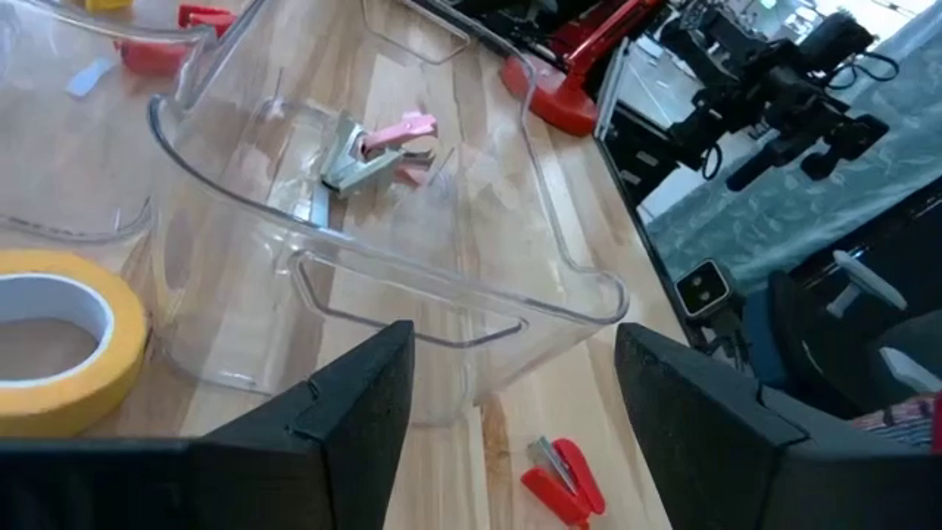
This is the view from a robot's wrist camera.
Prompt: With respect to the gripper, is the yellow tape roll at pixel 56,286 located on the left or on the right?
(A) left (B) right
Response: A

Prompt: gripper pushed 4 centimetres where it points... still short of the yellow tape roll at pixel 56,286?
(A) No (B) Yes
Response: B

